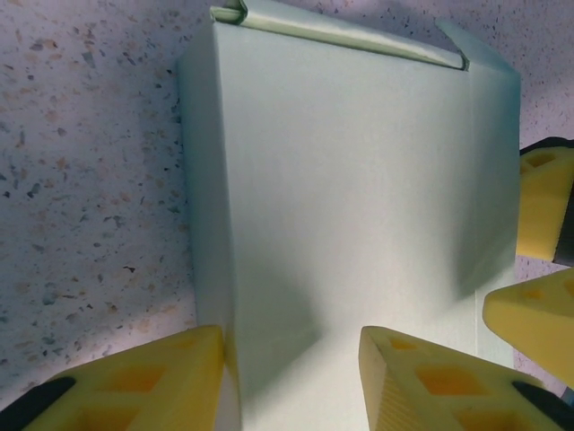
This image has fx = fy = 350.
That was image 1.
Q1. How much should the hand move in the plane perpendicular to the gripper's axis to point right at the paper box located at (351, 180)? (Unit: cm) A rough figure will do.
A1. 2 right, 4 up

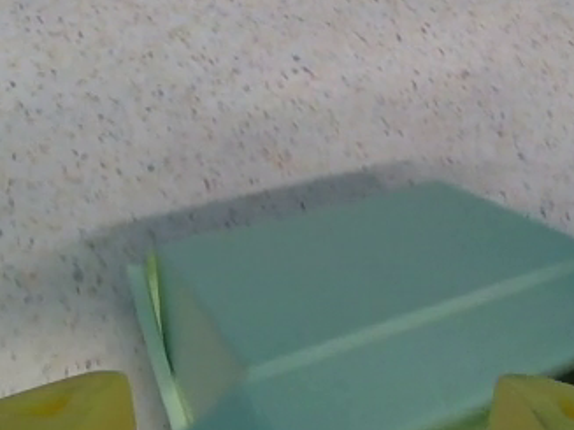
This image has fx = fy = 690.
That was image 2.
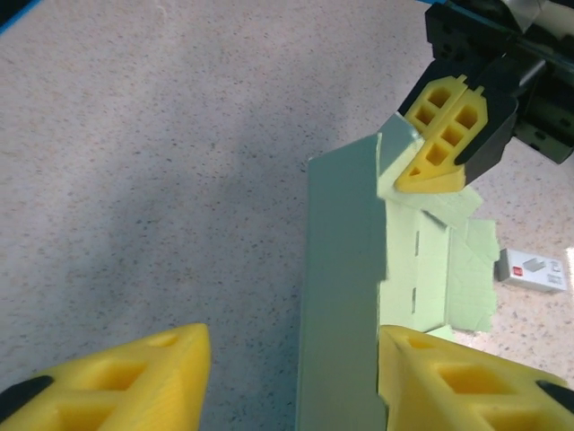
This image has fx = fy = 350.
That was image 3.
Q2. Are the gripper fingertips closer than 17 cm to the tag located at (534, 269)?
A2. No.

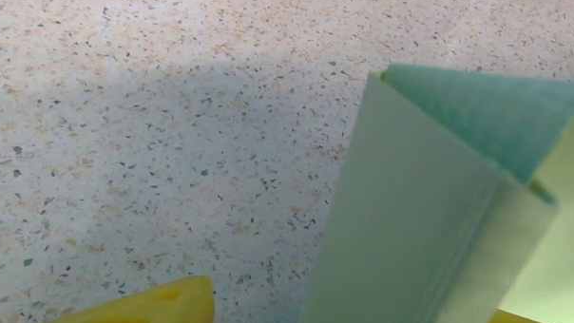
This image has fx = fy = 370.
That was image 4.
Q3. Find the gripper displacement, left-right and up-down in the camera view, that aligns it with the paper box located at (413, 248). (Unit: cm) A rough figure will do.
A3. 2 right, 4 up

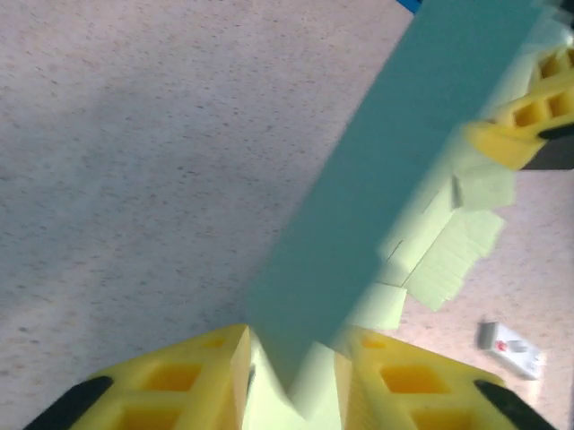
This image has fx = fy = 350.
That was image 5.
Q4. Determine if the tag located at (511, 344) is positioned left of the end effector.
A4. No.

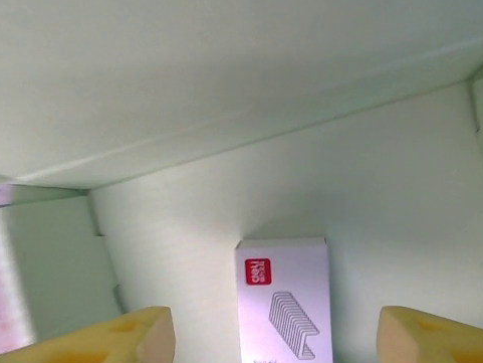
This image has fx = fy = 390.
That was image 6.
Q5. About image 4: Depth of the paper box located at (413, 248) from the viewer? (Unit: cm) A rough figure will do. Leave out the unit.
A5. 5

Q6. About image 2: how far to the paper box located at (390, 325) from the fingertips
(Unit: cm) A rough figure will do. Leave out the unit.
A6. 12

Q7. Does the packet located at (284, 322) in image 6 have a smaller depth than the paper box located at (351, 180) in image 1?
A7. No.

